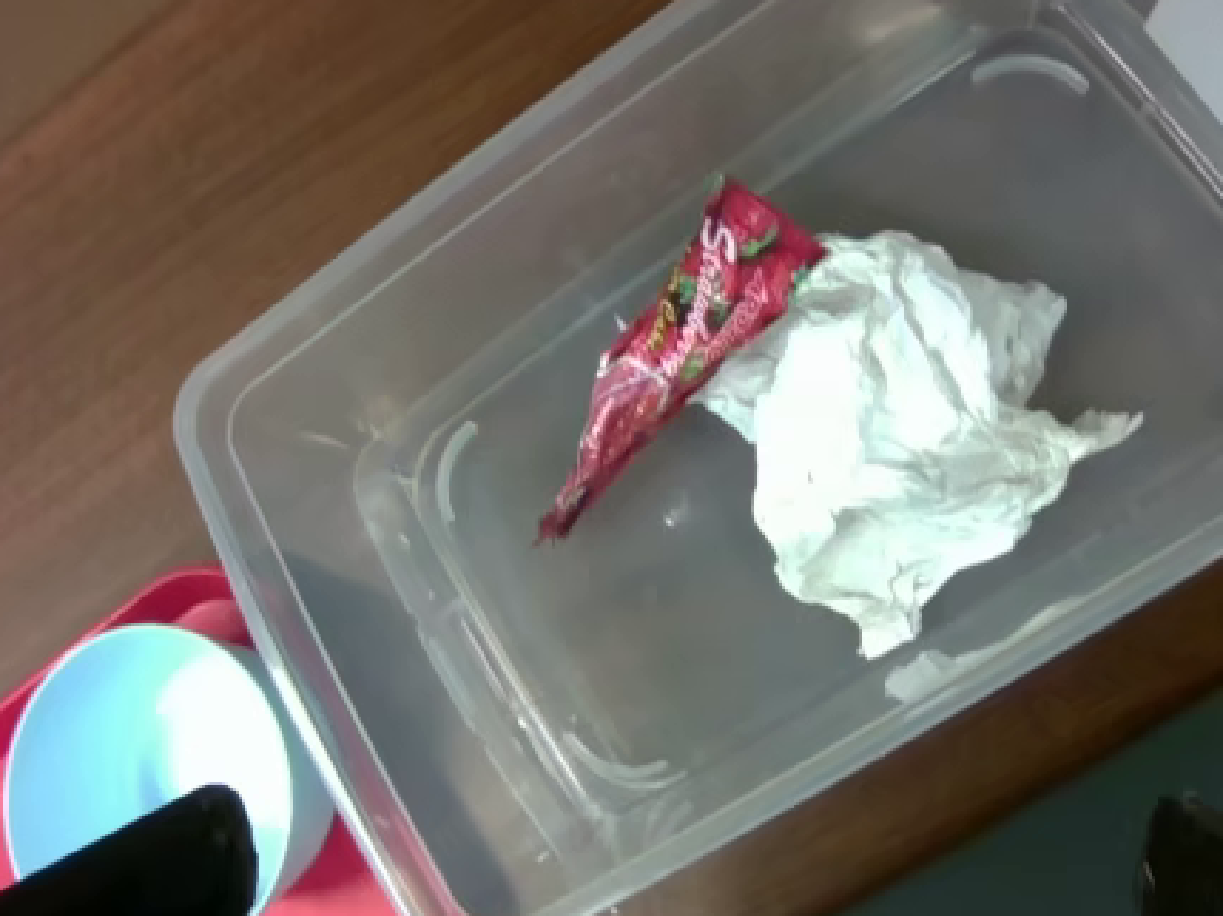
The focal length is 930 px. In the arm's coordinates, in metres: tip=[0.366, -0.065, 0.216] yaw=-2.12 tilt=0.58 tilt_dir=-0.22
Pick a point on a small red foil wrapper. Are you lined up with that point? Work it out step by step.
Small red foil wrapper: at (723, 297)
Going straight down, the gripper lands at: (834, 677)
Error right in the picture ≈ -0.032 m
Error up in the picture ≈ 0.123 m
Picture right, in the arm's axes = (cos(yaw), sin(yaw)) = (cos(-2.12), sin(-2.12)) = (-0.522, -0.853)
Picture up, in the arm's axes = (-sin(yaw), cos(yaw)) = (0.853, -0.522)
Move = error right × picture right + error up × picture up = -0.032 × (-0.522, -0.853) + 0.123 × (0.853, -0.522) = (0.122, -0.037) m
New position = tip + move = (0.366, -0.065) + (0.122, -0.037) = (0.488, -0.102) m
Distance to move = √(0.122² + (-0.037)²) = 0.127 m
Lined up (within 0.02 m)? 0.127 ≥ 0.02, so no
